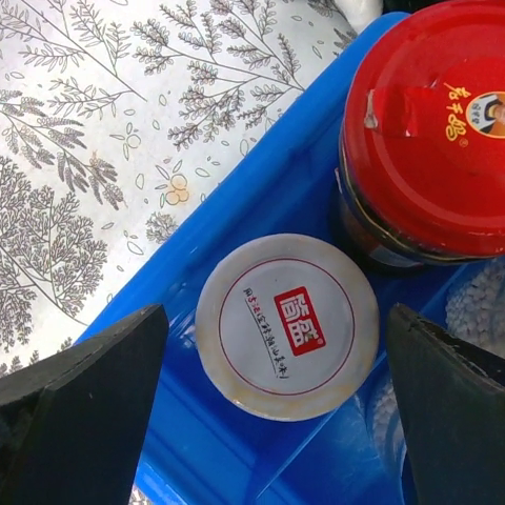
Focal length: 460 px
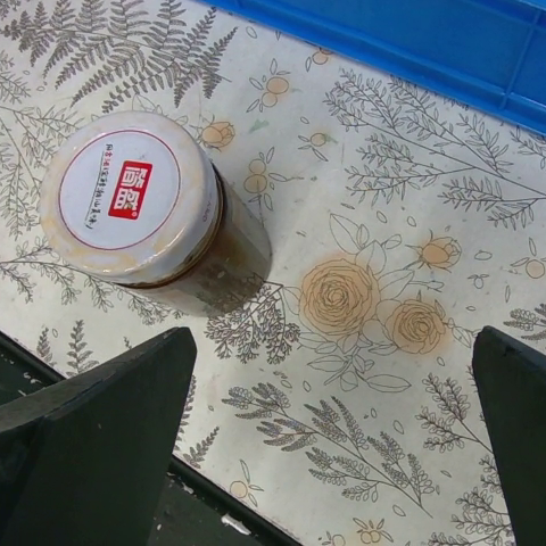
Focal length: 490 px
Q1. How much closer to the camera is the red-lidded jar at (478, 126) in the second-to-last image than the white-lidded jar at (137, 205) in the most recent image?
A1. 2.3 inches

